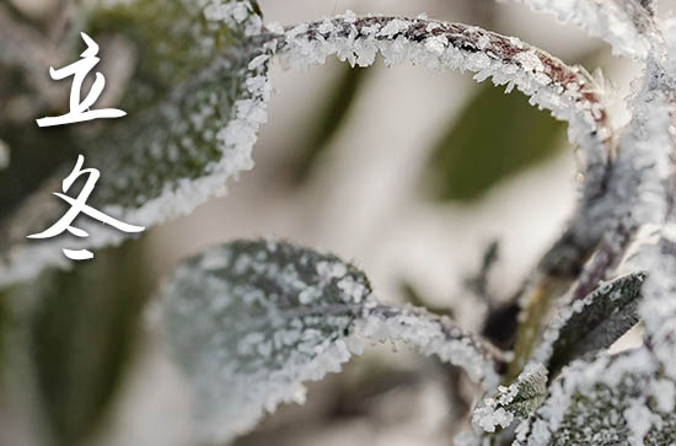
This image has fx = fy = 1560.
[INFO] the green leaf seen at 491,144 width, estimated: 10 millimetres.
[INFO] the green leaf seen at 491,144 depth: 190 millimetres.
